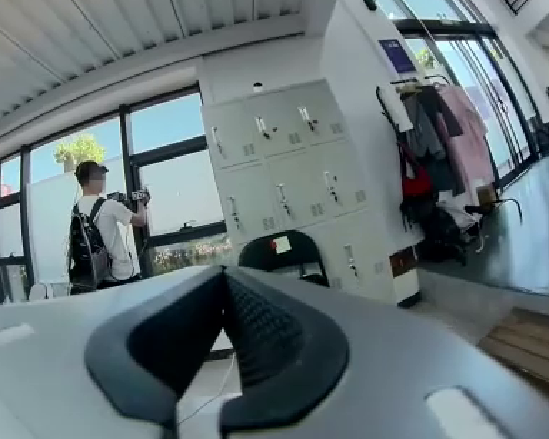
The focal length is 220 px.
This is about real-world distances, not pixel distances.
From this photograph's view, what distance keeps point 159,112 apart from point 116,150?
637mm

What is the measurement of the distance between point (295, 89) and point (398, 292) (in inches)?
71.16

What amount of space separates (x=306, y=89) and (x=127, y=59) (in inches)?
69.60

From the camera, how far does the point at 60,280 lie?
68.19 inches

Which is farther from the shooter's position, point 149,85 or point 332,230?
point 149,85

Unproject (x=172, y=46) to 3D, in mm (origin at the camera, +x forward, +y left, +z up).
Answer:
(1445, 925, 1613)

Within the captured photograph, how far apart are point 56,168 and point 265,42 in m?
2.828

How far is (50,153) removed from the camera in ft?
5.487

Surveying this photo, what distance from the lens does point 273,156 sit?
1240 millimetres

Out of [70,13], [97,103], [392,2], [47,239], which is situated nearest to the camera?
[70,13]

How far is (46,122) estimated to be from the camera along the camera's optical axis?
1369 mm

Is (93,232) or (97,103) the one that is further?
(97,103)

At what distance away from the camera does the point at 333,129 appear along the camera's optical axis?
4.251 feet

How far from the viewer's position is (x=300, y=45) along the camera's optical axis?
1731 millimetres

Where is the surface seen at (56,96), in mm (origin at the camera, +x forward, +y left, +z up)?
(1270, 2252, 1154)

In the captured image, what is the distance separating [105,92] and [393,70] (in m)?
3.046

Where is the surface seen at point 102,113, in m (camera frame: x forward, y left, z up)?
(1.693, 1.892, 1.089)

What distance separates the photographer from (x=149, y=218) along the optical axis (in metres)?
1.851

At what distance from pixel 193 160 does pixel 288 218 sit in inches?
45.99

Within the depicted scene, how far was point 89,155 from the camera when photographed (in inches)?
69.12

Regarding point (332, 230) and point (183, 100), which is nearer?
point (332, 230)

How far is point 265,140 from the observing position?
1.231 meters

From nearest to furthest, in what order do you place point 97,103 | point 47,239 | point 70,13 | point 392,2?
point 70,13
point 97,103
point 47,239
point 392,2
